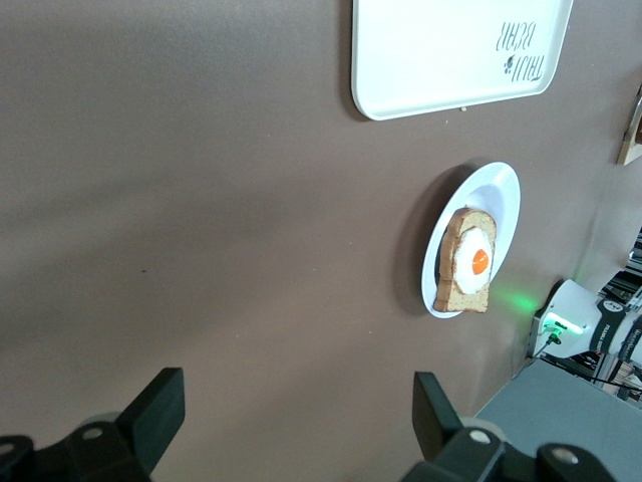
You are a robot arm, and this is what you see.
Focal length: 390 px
### Give me the position of the egg, taking the gripper's closed fingertip point as the reference, in cm along the camera axes (x right, y down, z forward).
(20.6, -4.9, 34.2)

